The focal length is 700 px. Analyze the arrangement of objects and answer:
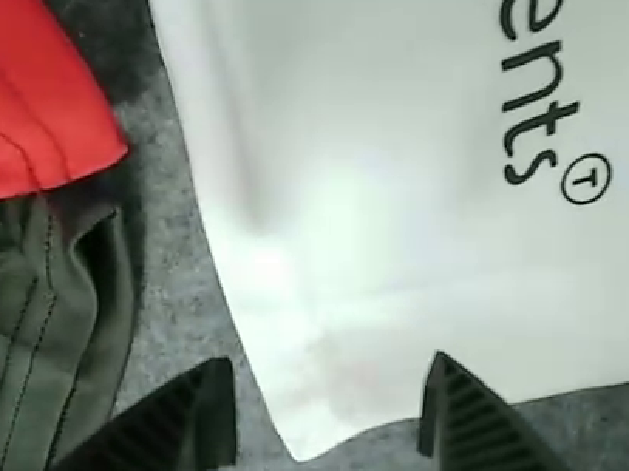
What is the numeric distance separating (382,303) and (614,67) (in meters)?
0.075

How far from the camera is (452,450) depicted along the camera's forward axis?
0.331 ft

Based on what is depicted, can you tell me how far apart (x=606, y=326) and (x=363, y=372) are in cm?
6.6

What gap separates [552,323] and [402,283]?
0.044 meters

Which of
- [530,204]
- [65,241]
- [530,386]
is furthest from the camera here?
[530,386]

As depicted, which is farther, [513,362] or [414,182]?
[513,362]

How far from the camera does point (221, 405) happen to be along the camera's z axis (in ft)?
0.399

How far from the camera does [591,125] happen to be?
166 mm

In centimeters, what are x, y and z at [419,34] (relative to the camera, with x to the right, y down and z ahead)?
(2.2, -4.2, 15.2)

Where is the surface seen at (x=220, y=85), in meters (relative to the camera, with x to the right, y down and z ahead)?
(-0.020, -0.032, 0.150)

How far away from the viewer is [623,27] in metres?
0.157

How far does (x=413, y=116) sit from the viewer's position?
0.521ft

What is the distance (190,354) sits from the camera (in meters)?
0.186

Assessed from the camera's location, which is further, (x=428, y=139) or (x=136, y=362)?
(x=136, y=362)

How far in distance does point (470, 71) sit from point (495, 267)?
0.165ft

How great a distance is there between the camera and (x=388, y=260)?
173mm

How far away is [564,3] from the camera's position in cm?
15.3

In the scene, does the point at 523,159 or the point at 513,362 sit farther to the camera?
the point at 513,362

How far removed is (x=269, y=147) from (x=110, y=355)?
0.229ft

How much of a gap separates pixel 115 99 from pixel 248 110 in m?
0.030

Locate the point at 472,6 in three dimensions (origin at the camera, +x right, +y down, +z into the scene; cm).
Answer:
(3.3, -4.8, 15.1)

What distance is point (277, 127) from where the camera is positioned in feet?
0.509

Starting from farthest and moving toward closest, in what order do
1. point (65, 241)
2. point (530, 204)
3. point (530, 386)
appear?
point (530, 386)
point (530, 204)
point (65, 241)
